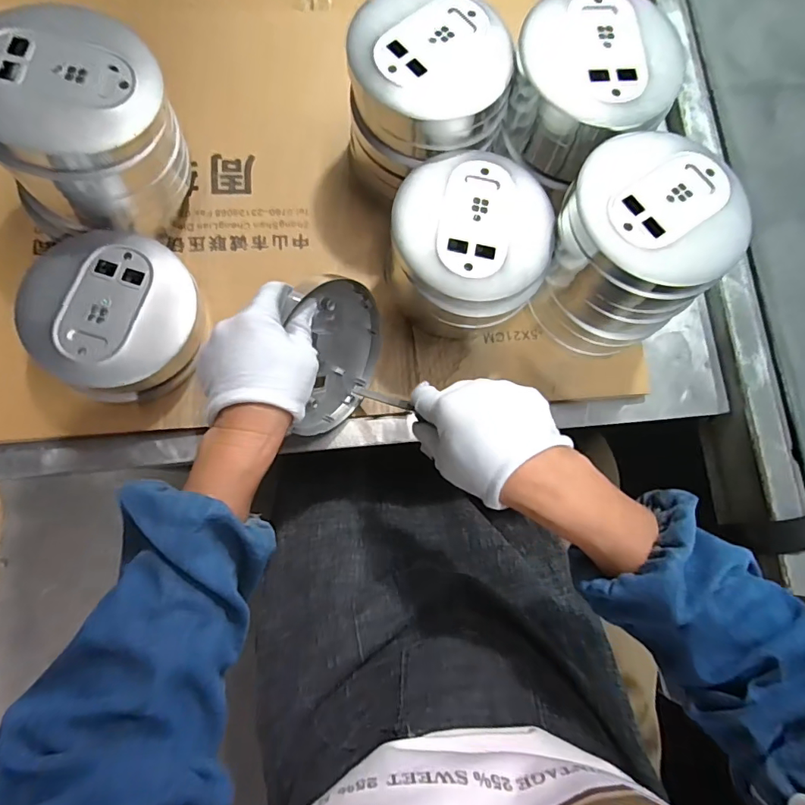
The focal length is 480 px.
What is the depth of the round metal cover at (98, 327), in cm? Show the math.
Edges: (14, 318), (207, 318)
Real size ~ 16.5 cm
Size in pixels = 207 - 14 = 193 px
Distance from the camera = focal length * real size / size in pixels = 480 * 16.5 / 193 = 41.0 cm
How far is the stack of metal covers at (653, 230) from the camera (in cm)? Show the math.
Edges: (715, 156), (542, 330)
Real size ~ 21.4 cm
Size in pixels = sqrt((715 - 542)**2 + (330 - 156)**2) = 245 px
Distance from the camera = focal length * real size / size in pixels = 480 * 21.4 / 245 = 41.9 cm
